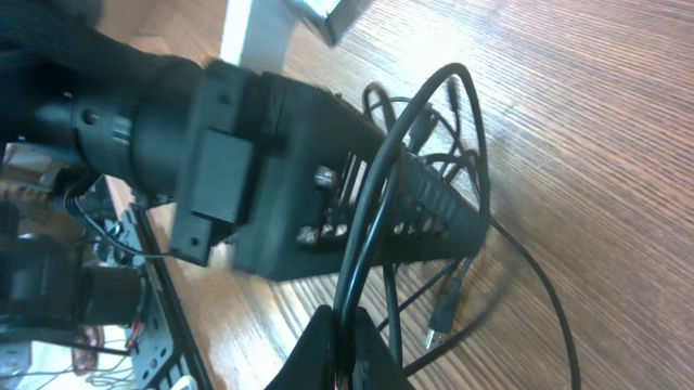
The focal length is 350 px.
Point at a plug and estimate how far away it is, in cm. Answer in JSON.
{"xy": [441, 319], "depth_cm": 23.7}
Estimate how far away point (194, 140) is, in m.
0.100
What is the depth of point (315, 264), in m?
0.117
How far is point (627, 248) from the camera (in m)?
0.194
